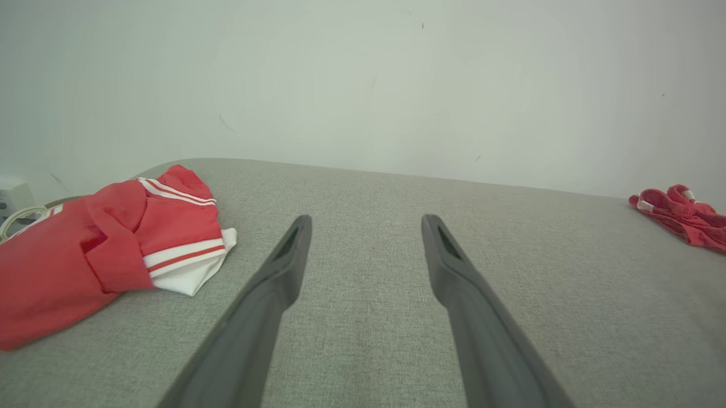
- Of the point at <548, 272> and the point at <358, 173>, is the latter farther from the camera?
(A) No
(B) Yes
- B
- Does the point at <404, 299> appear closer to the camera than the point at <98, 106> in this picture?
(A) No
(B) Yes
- B
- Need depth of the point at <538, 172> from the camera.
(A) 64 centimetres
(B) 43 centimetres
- A
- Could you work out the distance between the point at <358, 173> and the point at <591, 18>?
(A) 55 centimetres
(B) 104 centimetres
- A
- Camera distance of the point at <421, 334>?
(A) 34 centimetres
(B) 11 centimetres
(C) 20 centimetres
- C
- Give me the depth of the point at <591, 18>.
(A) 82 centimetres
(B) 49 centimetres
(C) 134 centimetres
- B
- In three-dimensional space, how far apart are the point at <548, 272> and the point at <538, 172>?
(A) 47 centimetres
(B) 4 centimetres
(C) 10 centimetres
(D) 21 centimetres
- A
